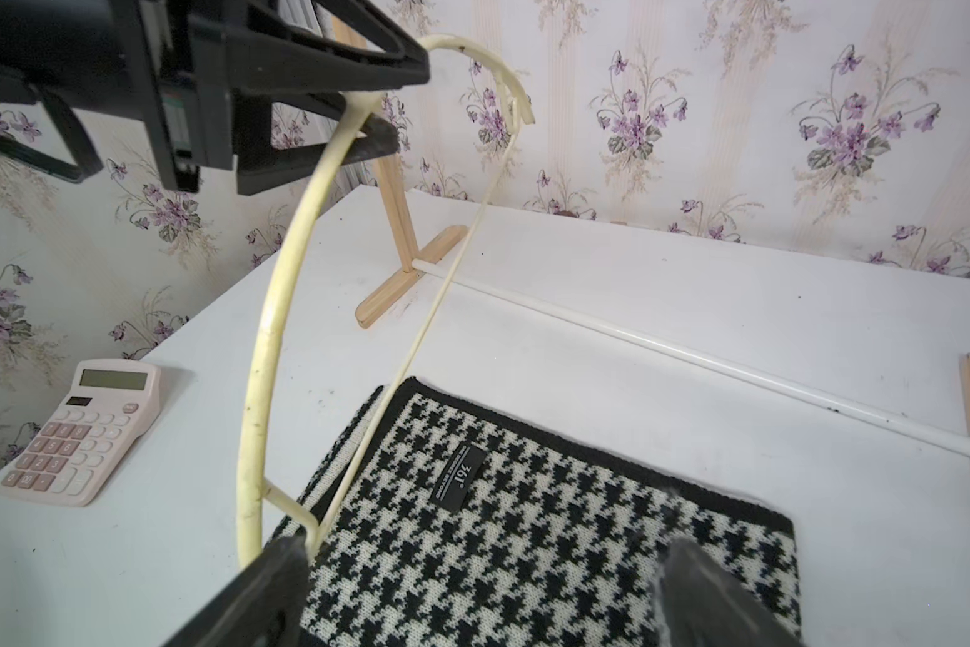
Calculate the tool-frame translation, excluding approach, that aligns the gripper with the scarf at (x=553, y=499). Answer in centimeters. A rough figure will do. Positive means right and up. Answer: [6, -18]
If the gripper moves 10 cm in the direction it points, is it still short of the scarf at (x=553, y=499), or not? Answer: yep
